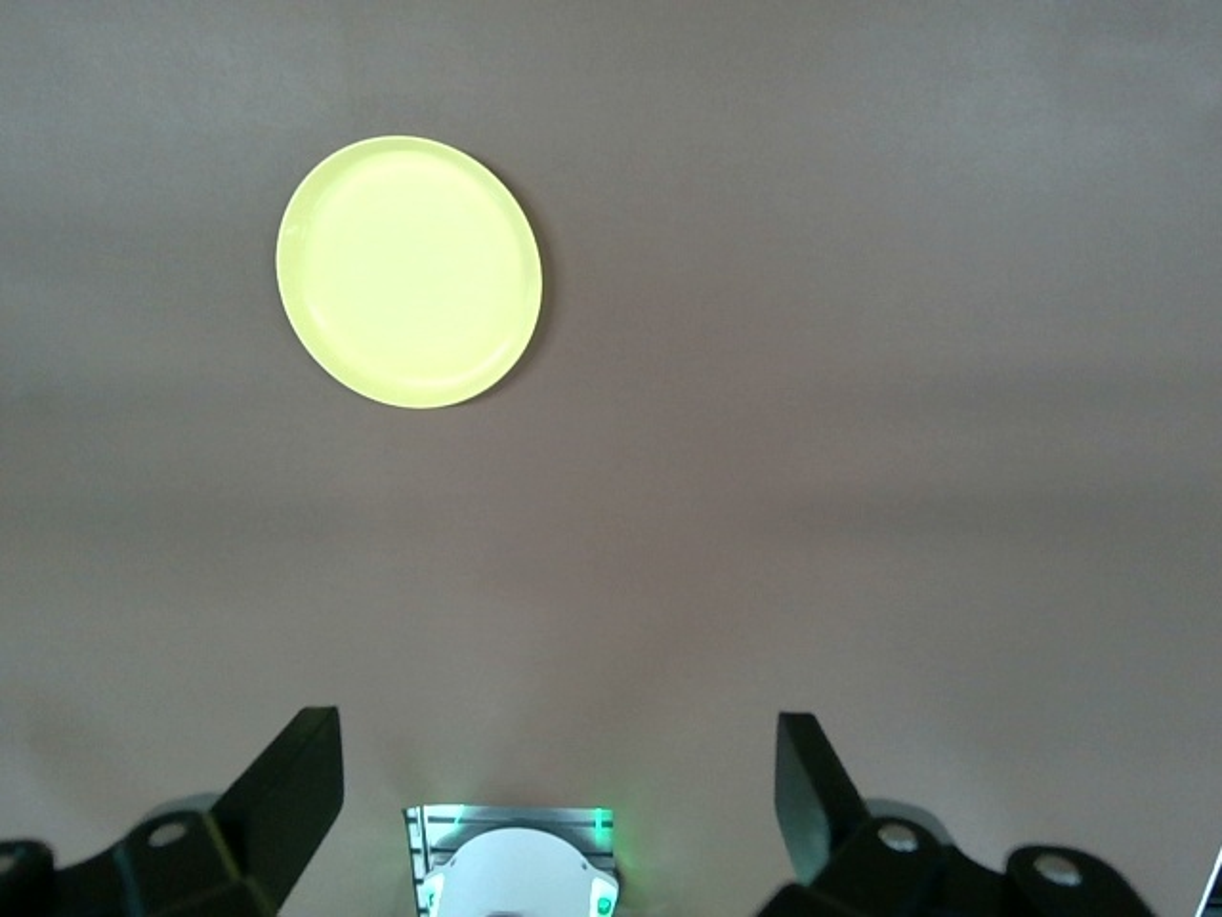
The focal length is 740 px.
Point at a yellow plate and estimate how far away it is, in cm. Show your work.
Position in the image: (411, 270)
Endpoints: (310, 172), (508, 371)
Span in pixels = √((508 − 310)² + (371 − 172)²) = 281 px
Physical span ≈ 18.8 cm
Depth = focal length × physical span / span in pixels = 740 × 18.8 / 281 = 49.5 cm
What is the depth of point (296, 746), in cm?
13.0
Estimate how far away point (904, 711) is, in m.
0.65
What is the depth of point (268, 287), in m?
0.54
